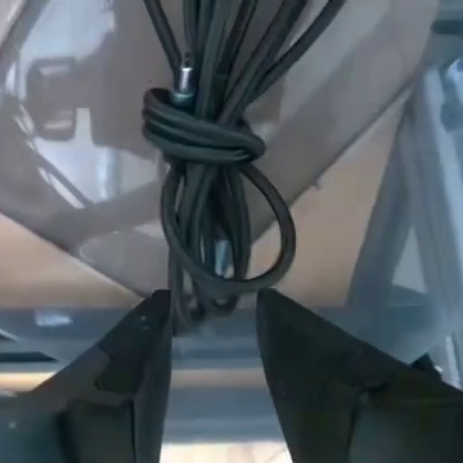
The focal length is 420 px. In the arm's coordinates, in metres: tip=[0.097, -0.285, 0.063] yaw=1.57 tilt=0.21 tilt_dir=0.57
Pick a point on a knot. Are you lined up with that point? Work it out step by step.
Knot: at (193, 140)
Spot straight below the gripper: (199, 256)
Offset right in the image ≈ 0.000 m
Offset up in the image ≈ 0.034 m
Image right, in the arm's axes = (cos(yaw), sin(yaw)) = (cos(1.57), sin(1.57)) = (0.001, 1.000)
Image up, in the arm's axes = (-sin(yaw), cos(yaw)) = (-1.000, 0.001)
Move = offset right × image right + offset up × image up = 0.000 × (0.001, 1.000) + 0.034 × (-1.000, 0.001) = (-0.034, 0.000) m
Goal = tip + move = (0.097, -0.285) + (-0.034, 0.000) = (0.063, -0.285) m
Length of the move = √((-0.034)² + 0.000²) = 0.034 m
Lined up (within 0.02 m)? 0.034 ≥ 0.02, so no
